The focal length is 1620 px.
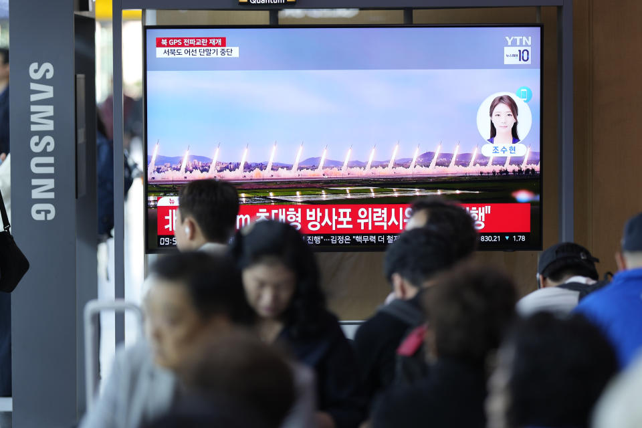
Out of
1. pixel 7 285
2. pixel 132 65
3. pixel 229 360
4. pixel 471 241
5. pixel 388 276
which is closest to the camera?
pixel 229 360

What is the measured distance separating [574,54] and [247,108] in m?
2.23

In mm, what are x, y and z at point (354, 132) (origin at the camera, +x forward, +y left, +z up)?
(9344, -191, 468)

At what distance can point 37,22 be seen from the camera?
8922 mm

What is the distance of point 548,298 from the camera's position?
6.01 metres

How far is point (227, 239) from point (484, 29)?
3848mm

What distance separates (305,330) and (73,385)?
5221 millimetres

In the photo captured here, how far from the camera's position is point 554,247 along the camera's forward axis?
6.77 metres

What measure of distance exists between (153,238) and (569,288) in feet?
12.3

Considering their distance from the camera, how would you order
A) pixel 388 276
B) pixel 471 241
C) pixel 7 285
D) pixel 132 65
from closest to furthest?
pixel 388 276, pixel 471 241, pixel 7 285, pixel 132 65

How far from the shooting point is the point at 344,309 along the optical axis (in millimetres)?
10109

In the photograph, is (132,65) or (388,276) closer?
(388,276)

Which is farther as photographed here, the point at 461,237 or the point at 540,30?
the point at 540,30

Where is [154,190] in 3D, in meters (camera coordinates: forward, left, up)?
(9.33, 0.95, 0.13)

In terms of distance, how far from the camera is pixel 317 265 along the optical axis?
4379mm

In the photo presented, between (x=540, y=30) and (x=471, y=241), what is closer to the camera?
(x=471, y=241)

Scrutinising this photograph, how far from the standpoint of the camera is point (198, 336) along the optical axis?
3.25m

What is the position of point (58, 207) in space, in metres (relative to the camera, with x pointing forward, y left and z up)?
(8.95, 1.45, 0.04)

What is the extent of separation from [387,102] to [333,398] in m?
5.34

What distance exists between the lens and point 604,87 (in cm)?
1010

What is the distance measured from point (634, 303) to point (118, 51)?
5.11 meters

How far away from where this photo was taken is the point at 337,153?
30.6ft

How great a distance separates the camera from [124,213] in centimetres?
929
